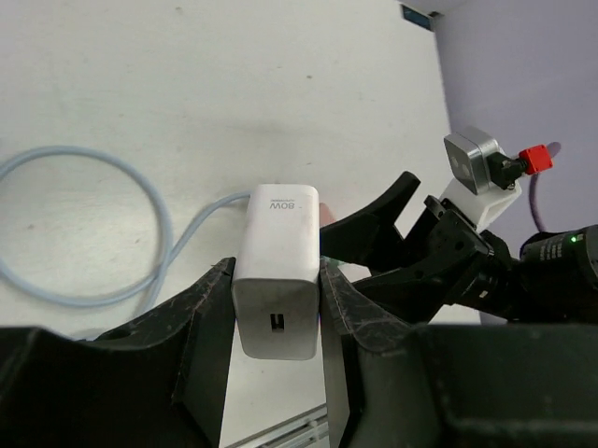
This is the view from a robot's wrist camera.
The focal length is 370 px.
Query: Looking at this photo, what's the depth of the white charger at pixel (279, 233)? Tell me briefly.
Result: Roughly 13.9 centimeters from the viewpoint.
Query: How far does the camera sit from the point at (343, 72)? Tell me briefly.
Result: 61.6 centimeters from the camera.
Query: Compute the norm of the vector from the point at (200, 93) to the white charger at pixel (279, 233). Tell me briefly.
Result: Straight line: 37.5 centimeters.
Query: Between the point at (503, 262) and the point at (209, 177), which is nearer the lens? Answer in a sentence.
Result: The point at (503, 262) is in front.
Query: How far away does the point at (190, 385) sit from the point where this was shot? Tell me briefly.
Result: Roughly 8.0 centimeters from the viewpoint.
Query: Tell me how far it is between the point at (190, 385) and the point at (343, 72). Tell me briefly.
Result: Somewhere around 62.2 centimeters.
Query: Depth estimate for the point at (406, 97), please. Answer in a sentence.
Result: The depth is 71.6 centimeters.
